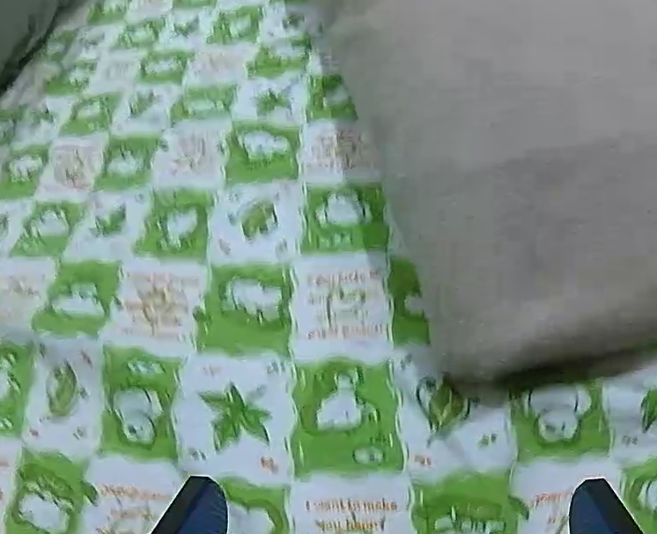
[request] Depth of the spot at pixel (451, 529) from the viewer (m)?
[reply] approx. 0.158 metres
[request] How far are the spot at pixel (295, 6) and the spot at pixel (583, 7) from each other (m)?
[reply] approx. 0.201 metres
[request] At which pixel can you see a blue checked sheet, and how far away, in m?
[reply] blue checked sheet not visible
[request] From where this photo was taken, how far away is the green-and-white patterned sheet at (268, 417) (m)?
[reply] approx. 0.191 metres
